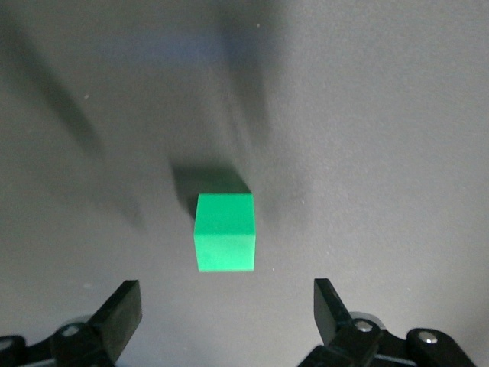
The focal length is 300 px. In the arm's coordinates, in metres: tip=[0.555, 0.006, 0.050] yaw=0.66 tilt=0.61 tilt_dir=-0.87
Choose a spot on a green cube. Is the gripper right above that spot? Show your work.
Green cube: at (225, 232)
Where the gripper would land: (228, 269)
Gap right in the image: about 0.000 m
Gap up in the image: about 0.029 m
Image right, in the arm's axes = (cos(yaw), sin(yaw)) = (cos(0.66), sin(0.66)) = (0.790, 0.613)
Image up, in the arm's axes = (-sin(yaw), cos(yaw)) = (-0.613, 0.790)
Move = gap right * image right + gap up * image up = 0.000 * (0.790, 0.613) + 0.029 * (-0.613, 0.790) = (-0.018, 0.023) m
New position = tip + move = (0.555, 0.006) + (-0.018, 0.023) = (0.537, 0.029) m
Distance to move = sqrt((-0.018)^2 + 0.023^2) = 0.029 m
Lined up (within 0.02 m)? 0.029 >= 0.02, so no
